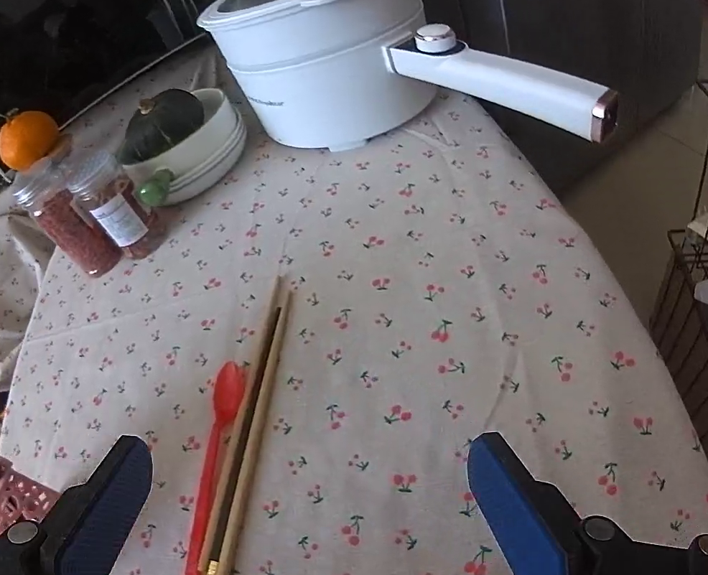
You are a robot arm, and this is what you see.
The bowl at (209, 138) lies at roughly 441 millimeters from the camera.
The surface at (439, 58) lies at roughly 330 millimeters from the camera.
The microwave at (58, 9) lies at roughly 409 millimeters from the camera.
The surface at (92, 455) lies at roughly 307 millimeters from the camera.
